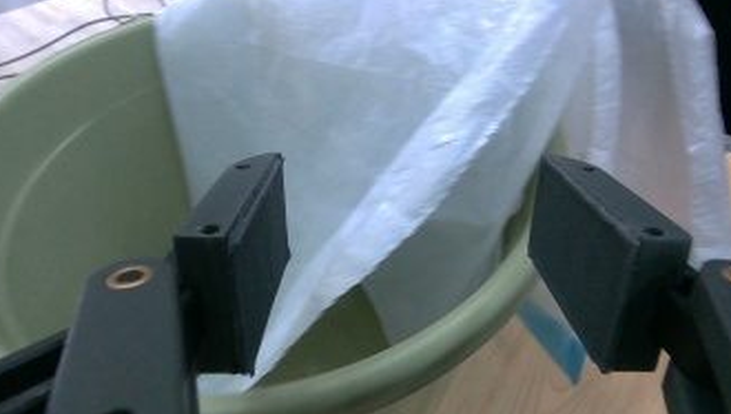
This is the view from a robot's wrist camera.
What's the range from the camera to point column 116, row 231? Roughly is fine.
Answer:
About 0.24 metres
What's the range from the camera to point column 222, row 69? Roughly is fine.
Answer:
About 0.23 metres
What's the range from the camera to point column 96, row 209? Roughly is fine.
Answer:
About 0.23 metres
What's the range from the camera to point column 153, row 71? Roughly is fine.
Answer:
About 0.24 metres
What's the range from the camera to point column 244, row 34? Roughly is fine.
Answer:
About 0.22 metres
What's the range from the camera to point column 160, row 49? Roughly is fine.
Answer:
About 0.24 metres
